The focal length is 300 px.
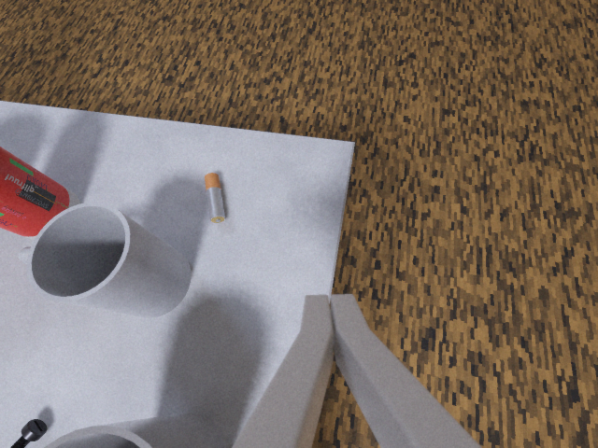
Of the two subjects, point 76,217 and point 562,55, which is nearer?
point 76,217

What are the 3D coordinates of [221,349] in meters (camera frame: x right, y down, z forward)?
(-0.064, 0.105, 0.252)

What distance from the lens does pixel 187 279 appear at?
269 mm

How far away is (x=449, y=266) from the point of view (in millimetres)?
909

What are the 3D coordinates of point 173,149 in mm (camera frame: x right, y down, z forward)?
(-139, -82, 335)

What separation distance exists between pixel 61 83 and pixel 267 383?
1.67m

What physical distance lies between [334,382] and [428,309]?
333 mm

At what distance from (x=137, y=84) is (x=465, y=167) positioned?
135.0 centimetres

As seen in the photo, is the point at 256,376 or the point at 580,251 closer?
the point at 256,376

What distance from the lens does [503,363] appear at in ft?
2.63

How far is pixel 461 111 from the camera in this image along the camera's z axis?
1.12 m

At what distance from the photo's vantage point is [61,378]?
252mm

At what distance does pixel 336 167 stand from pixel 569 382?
92.7 centimetres

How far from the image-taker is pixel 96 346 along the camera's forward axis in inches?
10.22

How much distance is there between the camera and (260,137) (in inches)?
13.12

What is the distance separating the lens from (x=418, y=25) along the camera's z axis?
51.84 inches

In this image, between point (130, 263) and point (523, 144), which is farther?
point (523, 144)
